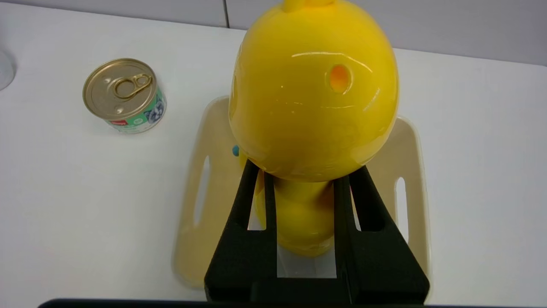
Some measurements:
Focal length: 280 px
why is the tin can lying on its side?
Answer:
it isn't, it's standing upright
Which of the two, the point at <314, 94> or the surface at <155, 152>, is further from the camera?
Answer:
The surface at <155, 152>.
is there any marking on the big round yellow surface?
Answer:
yeah, there's a small orange spot on it.
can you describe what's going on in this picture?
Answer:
a black gripper is reaching over a white table, with a big shiny yellow object right in front of the camera. there's a beige tray with slotted handles underneath, and more yellow shows inside it. a small tin can sits off to the left.
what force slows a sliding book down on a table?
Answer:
friction
